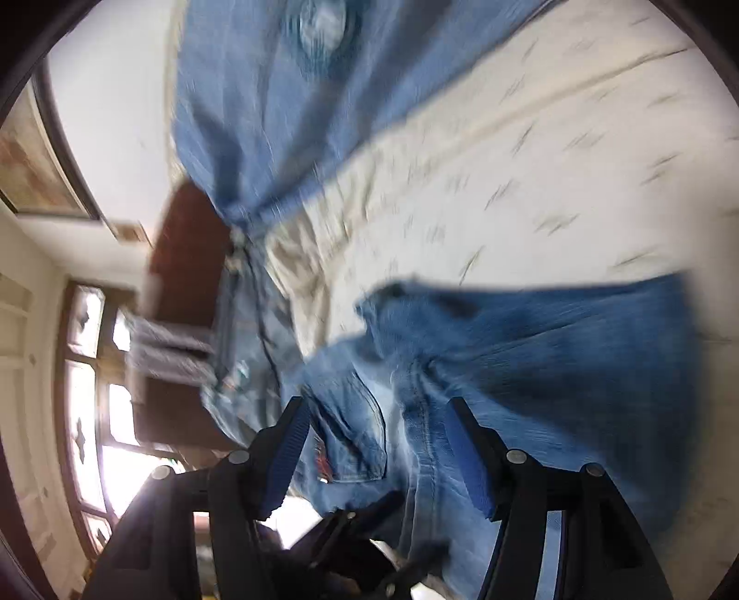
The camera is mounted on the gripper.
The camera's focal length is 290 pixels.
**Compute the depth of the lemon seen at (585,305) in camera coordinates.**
not visible

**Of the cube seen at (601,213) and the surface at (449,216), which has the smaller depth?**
cube not visible

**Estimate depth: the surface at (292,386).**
0.354 meters

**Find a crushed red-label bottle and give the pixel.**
not visible

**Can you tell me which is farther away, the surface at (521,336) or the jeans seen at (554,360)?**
the surface at (521,336)

